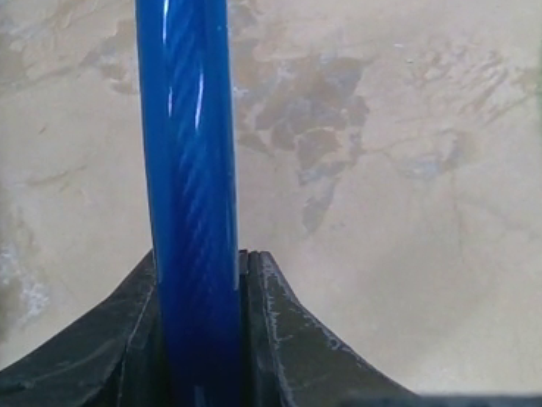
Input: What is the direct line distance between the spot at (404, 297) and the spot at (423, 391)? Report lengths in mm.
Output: about 54 mm
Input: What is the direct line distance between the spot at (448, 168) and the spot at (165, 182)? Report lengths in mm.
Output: about 349 mm
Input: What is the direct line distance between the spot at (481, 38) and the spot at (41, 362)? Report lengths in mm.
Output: about 413 mm
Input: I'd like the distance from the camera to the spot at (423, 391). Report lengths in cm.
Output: about 38.2 cm
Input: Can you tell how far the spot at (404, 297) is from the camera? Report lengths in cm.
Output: about 38.9 cm
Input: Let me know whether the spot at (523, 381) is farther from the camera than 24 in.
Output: nope
